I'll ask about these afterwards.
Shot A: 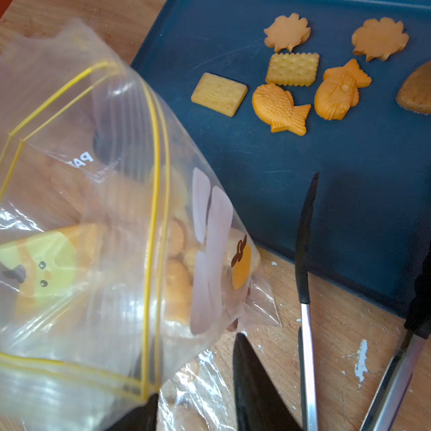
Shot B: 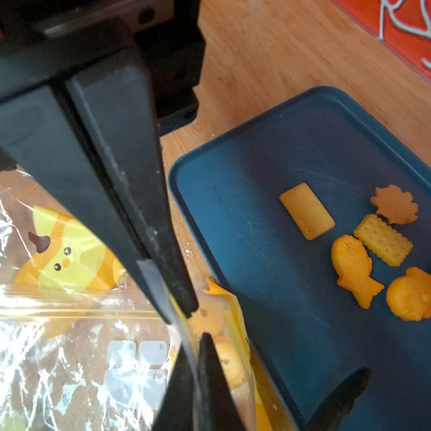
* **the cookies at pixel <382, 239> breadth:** 3 cm.
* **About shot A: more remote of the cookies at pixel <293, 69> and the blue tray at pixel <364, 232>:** The cookies.
